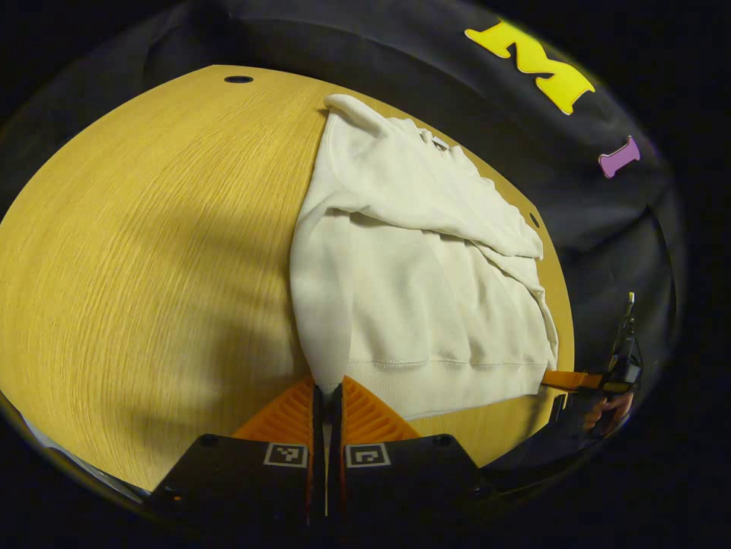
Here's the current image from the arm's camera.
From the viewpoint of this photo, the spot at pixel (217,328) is 121 millimetres away.
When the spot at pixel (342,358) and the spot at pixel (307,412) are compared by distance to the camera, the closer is the spot at pixel (307,412).
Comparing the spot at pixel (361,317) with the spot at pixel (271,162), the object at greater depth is the spot at pixel (271,162).
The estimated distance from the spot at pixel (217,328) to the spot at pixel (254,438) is 78 millimetres.
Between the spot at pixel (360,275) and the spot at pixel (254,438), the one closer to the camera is the spot at pixel (254,438).
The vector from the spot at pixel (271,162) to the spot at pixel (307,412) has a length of 224 millimetres.
